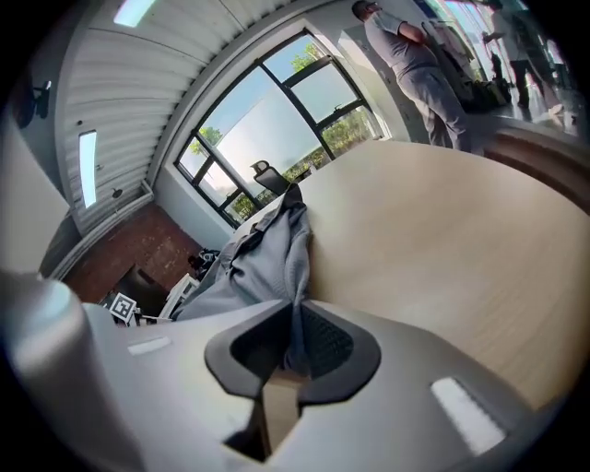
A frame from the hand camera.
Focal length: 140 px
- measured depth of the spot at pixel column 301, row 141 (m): 2.01
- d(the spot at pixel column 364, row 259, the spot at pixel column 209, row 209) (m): 3.22
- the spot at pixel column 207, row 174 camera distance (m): 2.38
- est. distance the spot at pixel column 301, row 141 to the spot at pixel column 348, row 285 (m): 2.41
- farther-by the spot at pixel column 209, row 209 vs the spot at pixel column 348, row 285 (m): 2.49
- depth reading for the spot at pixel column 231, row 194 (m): 2.60
